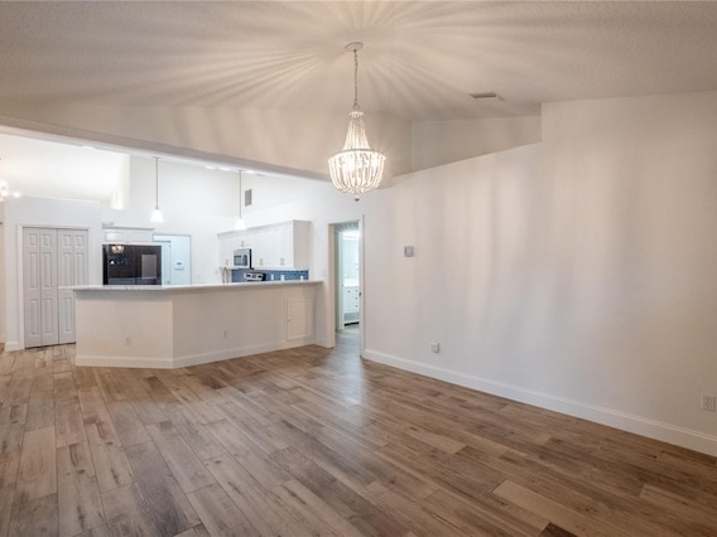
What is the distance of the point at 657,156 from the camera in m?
2.93

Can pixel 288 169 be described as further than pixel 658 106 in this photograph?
Yes

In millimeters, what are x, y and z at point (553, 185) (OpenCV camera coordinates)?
(1860, -788, 3482)

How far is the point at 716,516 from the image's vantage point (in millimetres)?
2066

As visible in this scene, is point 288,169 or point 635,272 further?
point 288,169

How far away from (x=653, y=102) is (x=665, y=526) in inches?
118

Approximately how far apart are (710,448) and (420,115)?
4.33 metres

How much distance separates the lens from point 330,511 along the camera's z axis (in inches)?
83.7

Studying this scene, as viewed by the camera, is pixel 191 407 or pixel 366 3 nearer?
pixel 366 3

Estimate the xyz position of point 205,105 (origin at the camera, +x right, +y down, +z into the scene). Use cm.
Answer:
(-149, -159, 358)

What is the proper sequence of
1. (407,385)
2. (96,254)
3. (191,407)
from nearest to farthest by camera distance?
1. (191,407)
2. (407,385)
3. (96,254)

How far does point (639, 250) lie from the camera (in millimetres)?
3002

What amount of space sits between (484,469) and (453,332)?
75.9 inches

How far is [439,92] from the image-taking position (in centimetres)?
372

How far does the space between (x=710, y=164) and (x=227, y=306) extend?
5458 millimetres

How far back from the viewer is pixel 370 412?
3.50 m

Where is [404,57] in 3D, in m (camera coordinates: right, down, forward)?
(0.37, -1.70, 2.95)

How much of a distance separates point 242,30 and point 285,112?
1.90 metres

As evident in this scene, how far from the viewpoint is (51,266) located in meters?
6.39

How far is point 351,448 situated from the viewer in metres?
2.84

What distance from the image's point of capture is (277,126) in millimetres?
4076

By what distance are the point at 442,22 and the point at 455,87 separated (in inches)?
50.4

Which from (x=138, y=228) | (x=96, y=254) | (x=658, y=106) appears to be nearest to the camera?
(x=658, y=106)
